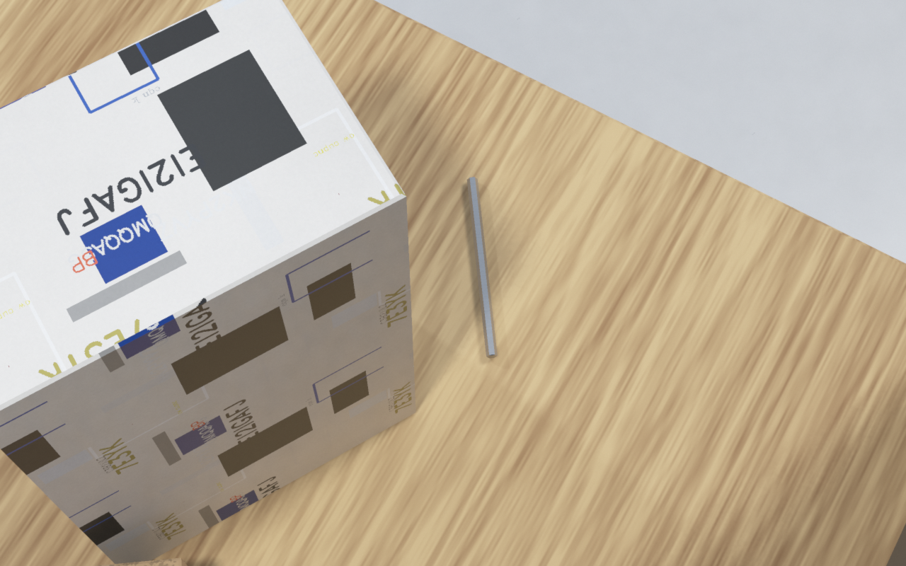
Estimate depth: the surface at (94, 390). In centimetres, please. 33.4 cm
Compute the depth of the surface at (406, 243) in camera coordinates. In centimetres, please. 35.9 cm
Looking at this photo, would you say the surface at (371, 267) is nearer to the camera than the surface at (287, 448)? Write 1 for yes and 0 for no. 1
